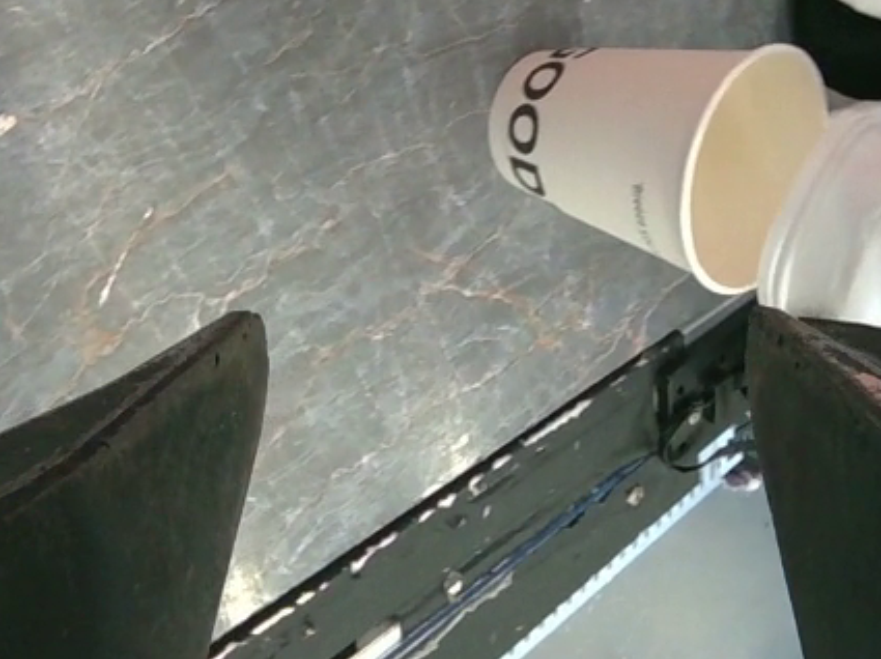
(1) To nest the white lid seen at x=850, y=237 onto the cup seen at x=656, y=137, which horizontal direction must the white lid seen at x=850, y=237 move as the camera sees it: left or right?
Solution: left
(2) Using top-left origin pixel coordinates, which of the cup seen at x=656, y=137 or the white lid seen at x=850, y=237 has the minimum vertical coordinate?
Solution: the cup
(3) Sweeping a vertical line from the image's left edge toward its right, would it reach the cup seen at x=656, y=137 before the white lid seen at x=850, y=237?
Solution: yes
